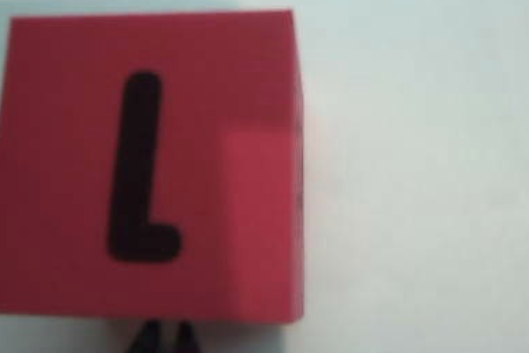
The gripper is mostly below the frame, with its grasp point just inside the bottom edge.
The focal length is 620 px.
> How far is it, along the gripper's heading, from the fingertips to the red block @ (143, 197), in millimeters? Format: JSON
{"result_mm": 6}
